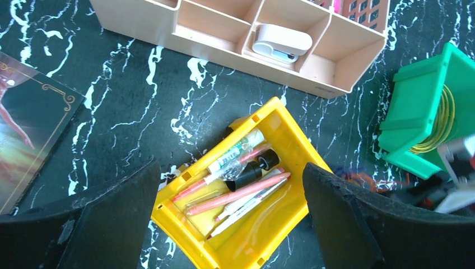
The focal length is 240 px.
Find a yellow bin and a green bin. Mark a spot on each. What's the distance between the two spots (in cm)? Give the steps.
Yellow bin: pixel (241, 247), depth: about 27.4 cm
Green bin: pixel (416, 101), depth: about 35.0 cm
Gap across the image: about 31.4 cm
Depth gap = 35.0 - 27.4 = 7.6 cm
Distance = sqrt(gap across the image^2 + depth gap^2) = sqrt(31.4^2 + 7.6^2) = 32.3 cm
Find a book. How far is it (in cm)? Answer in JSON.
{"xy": [40, 103], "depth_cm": 24.9}
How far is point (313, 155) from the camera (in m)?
0.26
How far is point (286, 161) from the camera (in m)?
0.31
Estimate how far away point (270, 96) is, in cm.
33.9
